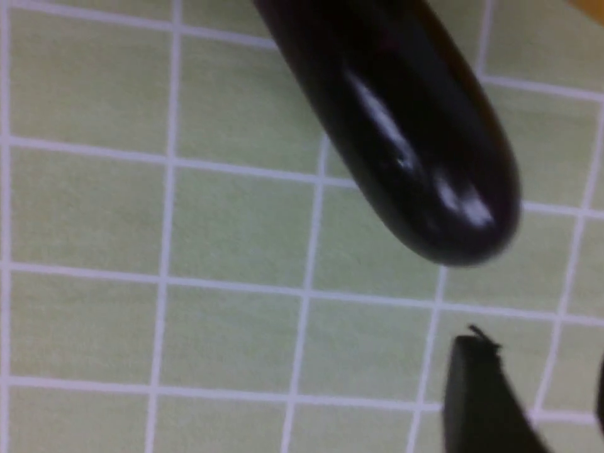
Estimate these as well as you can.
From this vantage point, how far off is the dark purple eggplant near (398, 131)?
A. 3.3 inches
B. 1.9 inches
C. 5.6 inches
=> C.
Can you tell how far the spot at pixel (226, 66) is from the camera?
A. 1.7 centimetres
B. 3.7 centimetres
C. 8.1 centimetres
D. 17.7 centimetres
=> D.
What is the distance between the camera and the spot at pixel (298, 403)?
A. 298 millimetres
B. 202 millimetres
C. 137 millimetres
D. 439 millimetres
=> B.
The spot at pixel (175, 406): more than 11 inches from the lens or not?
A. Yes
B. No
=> B.
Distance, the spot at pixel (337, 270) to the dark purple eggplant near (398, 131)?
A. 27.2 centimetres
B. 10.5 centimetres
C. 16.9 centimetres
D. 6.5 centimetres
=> D.
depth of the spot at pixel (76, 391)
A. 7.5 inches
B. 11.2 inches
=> A.
